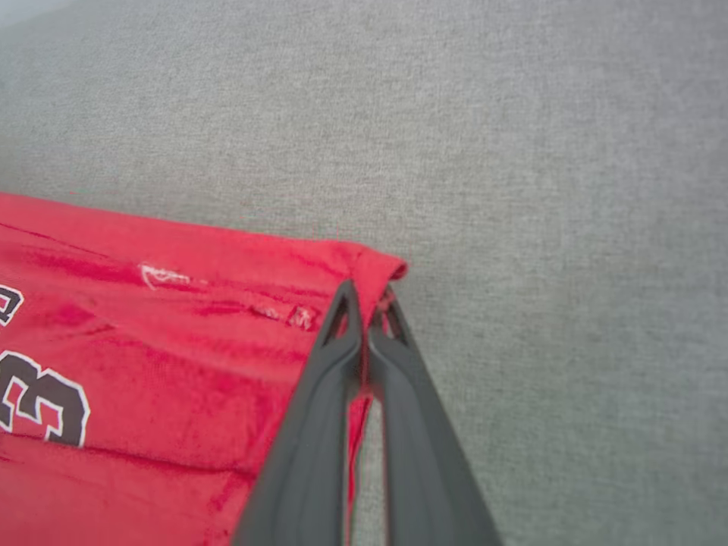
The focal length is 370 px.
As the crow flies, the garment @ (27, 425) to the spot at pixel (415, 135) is 262mm.
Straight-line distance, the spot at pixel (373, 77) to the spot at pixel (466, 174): 77mm.
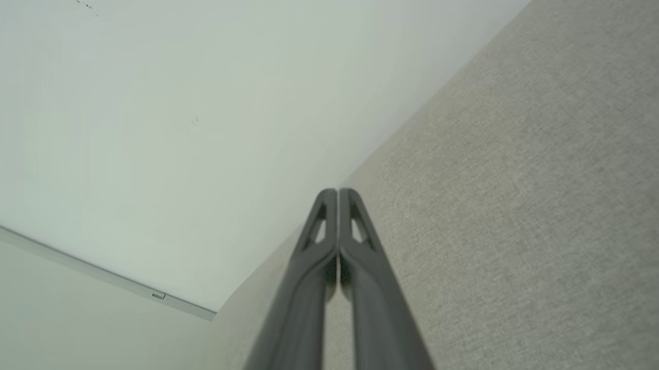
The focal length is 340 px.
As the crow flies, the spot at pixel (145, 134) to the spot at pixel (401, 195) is 611mm.
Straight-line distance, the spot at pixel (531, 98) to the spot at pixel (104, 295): 1221mm.
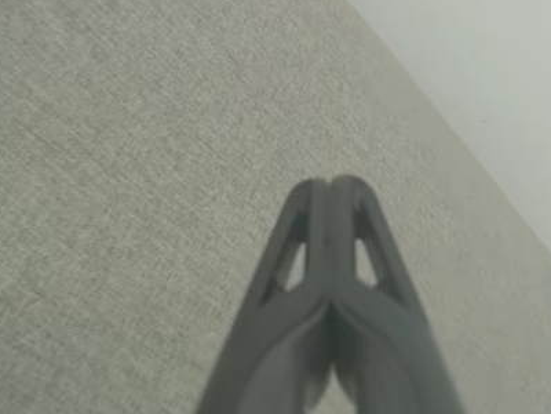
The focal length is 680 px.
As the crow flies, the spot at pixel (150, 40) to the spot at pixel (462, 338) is 207mm.
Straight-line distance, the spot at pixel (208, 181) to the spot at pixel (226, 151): 19mm.
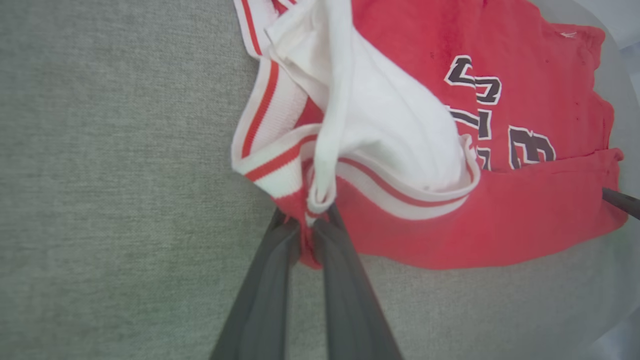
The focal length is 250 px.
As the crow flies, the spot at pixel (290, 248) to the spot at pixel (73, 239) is 98mm.
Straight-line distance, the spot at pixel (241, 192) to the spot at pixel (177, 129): 44mm.
